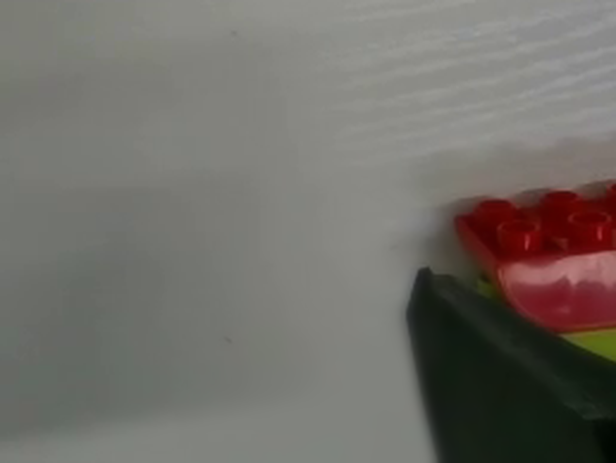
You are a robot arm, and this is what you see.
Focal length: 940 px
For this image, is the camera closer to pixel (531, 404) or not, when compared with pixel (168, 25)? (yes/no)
Yes

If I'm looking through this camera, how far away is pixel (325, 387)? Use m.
0.249

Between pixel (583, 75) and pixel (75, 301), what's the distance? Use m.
0.135

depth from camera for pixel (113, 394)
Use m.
0.242

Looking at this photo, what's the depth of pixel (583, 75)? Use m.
0.230

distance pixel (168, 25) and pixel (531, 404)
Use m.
0.138

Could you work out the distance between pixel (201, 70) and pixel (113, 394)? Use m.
0.088

